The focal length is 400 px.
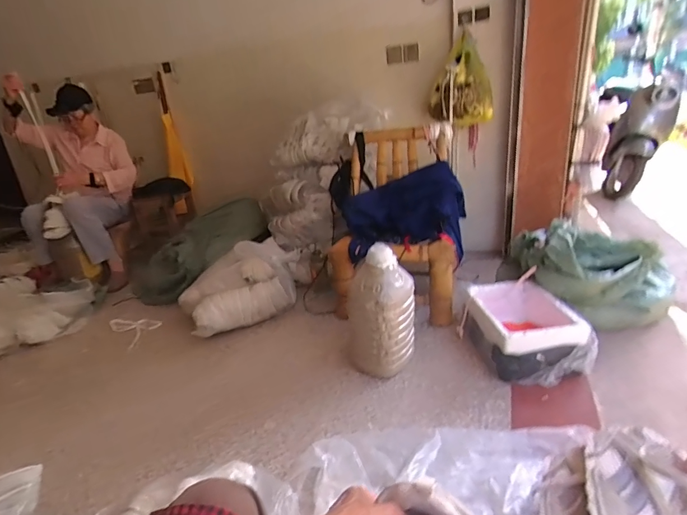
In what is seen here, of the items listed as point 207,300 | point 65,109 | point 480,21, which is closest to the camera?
point 207,300

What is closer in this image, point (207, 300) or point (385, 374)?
point (385, 374)

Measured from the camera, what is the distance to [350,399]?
1155mm

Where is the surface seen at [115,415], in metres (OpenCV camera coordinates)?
(-0.680, 0.471, 1.188)

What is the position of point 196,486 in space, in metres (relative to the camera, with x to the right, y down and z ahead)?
(-0.156, 0.244, 0.425)

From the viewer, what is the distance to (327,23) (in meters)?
2.118

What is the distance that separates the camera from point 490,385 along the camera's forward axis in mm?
1146

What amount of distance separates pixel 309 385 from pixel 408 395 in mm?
303

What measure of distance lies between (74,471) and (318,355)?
2.381 feet

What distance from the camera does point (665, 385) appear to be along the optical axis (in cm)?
116.1

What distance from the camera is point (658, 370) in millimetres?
1198

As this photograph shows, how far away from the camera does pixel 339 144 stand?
1.756 meters

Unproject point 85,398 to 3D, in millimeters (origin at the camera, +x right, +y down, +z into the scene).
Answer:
(-828, 454, 1278)

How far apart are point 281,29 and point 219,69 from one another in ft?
1.640

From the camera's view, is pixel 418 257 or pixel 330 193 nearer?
pixel 418 257

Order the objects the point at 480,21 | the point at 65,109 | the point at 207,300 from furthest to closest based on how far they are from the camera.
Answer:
the point at 65,109
the point at 480,21
the point at 207,300

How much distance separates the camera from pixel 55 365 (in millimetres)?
1452

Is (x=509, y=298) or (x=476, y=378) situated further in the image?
(x=509, y=298)

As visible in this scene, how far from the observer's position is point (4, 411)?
1231 mm

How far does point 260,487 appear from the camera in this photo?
2.649 ft

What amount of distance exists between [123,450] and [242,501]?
0.833 meters

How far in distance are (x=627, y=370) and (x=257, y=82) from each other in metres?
2.406

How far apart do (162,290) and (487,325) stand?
54.66 inches
